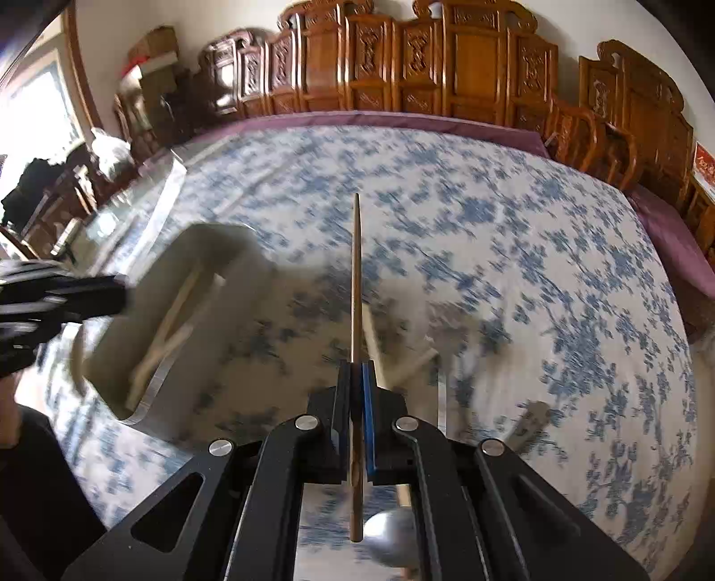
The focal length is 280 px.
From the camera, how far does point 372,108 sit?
1020 millimetres

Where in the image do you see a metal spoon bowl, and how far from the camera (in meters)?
(389,532), 0.125 meters

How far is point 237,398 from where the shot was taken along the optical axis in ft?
0.641

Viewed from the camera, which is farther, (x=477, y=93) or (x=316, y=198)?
(x=477, y=93)

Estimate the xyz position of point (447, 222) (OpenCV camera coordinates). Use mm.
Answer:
(105, -91, 297)

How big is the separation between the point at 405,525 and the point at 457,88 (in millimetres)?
1276

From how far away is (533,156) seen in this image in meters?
0.418

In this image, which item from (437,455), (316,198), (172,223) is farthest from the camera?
(172,223)

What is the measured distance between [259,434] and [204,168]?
0.604 meters

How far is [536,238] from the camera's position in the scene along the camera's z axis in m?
0.271

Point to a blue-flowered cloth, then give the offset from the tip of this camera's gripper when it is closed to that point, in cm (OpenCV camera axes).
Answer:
(536,267), offset (18.9, -7.2, 11.5)

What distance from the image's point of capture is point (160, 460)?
160 millimetres

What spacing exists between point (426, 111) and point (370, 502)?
1.259 meters

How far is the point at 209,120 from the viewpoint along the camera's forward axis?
4.427ft

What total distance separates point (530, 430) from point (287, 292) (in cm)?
23.9

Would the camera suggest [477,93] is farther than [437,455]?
Yes

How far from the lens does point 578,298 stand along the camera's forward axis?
0.214 metres

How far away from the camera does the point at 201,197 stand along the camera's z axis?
1.382 ft

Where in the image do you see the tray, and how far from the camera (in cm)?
[178,313], 25.3 cm

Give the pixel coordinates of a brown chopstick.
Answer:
(355,277)

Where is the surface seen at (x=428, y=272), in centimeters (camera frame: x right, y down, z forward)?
(6.9, -2.8, 25.4)
